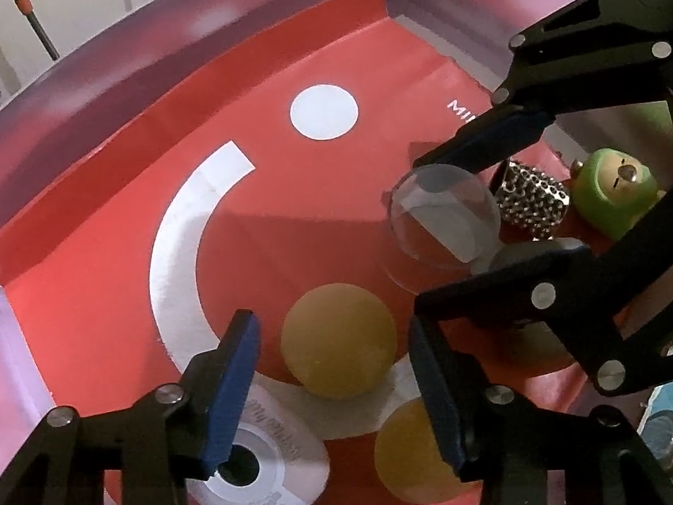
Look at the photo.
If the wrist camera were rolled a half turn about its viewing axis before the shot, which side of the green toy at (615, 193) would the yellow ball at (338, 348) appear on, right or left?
right
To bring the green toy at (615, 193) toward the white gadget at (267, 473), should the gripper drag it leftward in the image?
yes
